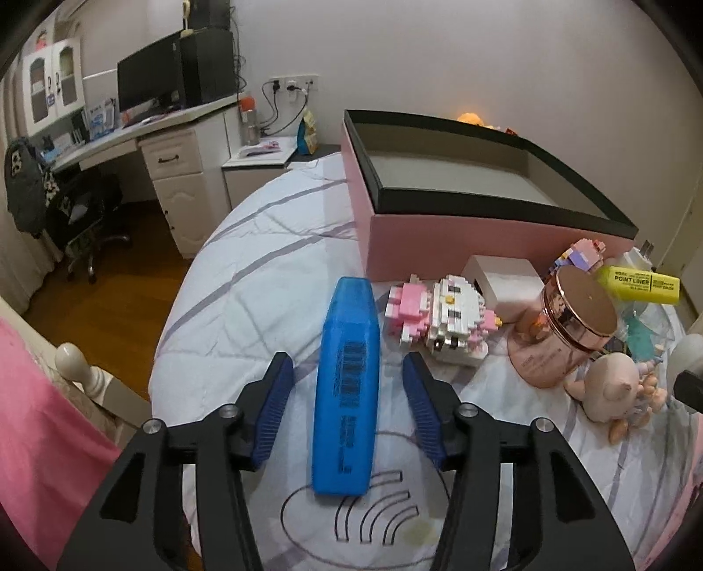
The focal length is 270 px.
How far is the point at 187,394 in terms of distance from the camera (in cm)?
10.3

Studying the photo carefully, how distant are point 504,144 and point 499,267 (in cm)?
28.5

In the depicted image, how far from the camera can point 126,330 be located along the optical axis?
91.2 cm

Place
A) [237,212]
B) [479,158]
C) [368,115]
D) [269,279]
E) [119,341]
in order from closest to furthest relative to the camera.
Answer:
[269,279], [237,212], [368,115], [479,158], [119,341]

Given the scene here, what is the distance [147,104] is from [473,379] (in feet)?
6.051

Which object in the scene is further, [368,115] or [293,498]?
[368,115]

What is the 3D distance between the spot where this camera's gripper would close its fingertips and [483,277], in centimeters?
8.8

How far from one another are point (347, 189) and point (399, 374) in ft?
0.593

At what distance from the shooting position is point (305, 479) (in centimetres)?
8.3

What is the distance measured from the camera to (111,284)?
3.583 feet

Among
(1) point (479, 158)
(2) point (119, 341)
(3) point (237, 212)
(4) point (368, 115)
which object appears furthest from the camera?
(2) point (119, 341)

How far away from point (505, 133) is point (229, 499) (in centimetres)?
44.7

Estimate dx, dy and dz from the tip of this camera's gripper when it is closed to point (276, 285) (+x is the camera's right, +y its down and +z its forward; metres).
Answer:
(-0.038, -0.037, 0.020)

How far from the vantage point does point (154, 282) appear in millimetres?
1113

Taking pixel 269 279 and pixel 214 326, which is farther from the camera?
pixel 269 279

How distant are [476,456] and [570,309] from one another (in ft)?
0.246

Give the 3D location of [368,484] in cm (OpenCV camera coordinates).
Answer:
(0.8, 6.8, 7.6)

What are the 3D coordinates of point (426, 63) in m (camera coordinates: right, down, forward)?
(0.384, -1.059, 0.900)

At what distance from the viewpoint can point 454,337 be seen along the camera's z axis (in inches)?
4.30

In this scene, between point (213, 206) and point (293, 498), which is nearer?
point (293, 498)

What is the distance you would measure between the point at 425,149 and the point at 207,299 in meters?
0.314

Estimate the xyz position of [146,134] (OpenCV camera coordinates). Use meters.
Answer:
(-0.799, -0.623, 0.732)

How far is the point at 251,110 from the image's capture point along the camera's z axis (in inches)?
40.95

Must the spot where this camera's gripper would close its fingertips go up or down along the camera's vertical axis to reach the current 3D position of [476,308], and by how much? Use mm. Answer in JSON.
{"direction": "up", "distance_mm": 26}

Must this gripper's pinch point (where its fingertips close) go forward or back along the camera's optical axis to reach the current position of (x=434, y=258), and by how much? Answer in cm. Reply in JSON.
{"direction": "forward", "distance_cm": 2.3}

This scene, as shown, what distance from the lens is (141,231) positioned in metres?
1.421

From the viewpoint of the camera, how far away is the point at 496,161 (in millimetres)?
318
